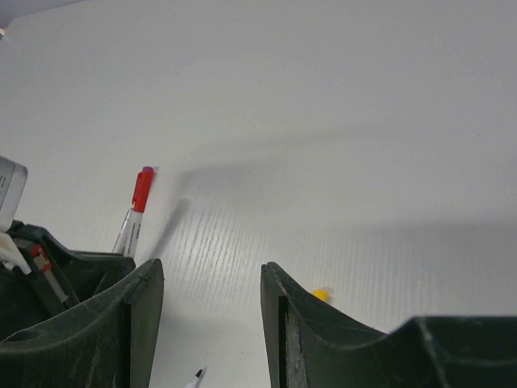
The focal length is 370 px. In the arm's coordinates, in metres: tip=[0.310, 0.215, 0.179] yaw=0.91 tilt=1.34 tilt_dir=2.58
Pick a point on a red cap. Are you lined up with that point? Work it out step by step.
Red cap: at (146, 175)
Where the gripper would land if lowered vertically: (306, 330)
Gap right in the picture ≈ -0.158 m
Gap up in the picture ≈ 0.172 m
Picture right, in the arm's axes = (cos(yaw), sin(yaw)) = (cos(0.91), sin(0.91)) = (0.614, 0.790)
Picture up, in the arm's axes = (-sin(yaw), cos(yaw)) = (-0.790, 0.614)
Move = gap right × picture right + gap up × picture up = -0.158 × (0.614, 0.790) + 0.172 × (-0.790, 0.614) = (-0.233, -0.019) m
New position = tip + move = (0.310, 0.215) + (-0.233, -0.019) = (0.077, 0.196) m
Length of the move = √((-0.233)² + (-0.019)²) = 0.234 m
Lined up (within 0.02 m)? 0.234 ≥ 0.02, so no
